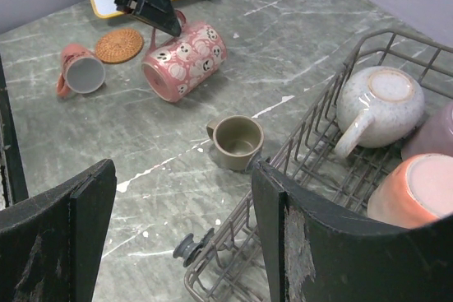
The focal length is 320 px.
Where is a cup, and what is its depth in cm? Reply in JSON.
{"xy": [177, 65], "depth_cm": 48.2}
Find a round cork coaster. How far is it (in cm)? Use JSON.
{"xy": [121, 44], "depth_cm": 63.8}
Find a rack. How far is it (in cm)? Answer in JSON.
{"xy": [225, 277], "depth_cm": 37.4}
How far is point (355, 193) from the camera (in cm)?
41.2
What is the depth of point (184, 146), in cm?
48.8
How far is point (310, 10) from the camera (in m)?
0.64
